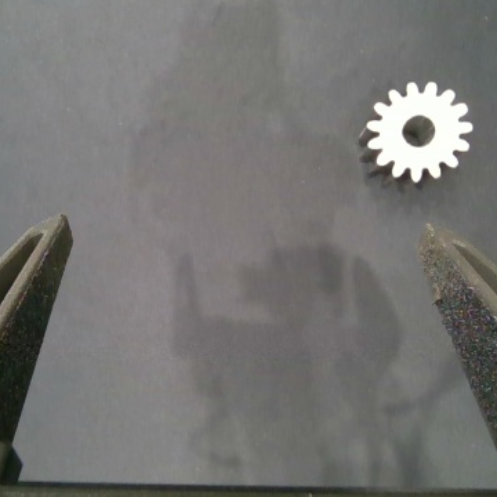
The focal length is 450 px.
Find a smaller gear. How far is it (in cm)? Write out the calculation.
Location: (414, 140)
Opposite edges: (392, 173), (443, 93)
Size in the image = √((443 - 392)² + (173 - 93)²) = 95 px
Real size ≈ 4.8 cm
Distance = focal length · real size / size in the image = 450 · 4.8 / 95 = 22.7 cm
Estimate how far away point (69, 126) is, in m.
0.293
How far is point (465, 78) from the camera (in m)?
0.251
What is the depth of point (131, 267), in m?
0.288
